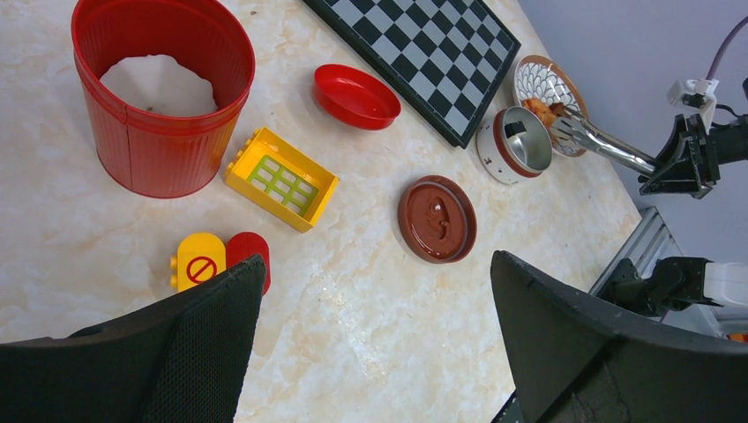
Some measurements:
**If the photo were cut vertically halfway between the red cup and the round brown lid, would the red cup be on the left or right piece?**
Left.

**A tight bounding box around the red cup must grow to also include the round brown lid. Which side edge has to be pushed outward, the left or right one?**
Right.

